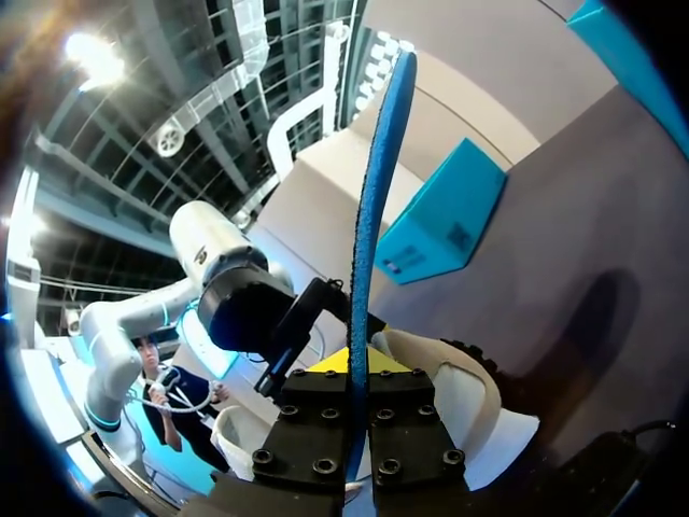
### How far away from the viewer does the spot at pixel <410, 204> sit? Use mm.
776 mm

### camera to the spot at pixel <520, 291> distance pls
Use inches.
7.9 in

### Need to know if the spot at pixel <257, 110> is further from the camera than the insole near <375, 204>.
yes

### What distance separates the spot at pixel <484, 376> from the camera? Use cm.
10.4 cm

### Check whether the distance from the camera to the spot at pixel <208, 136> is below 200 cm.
no

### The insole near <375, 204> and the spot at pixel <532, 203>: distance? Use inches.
13.4 in

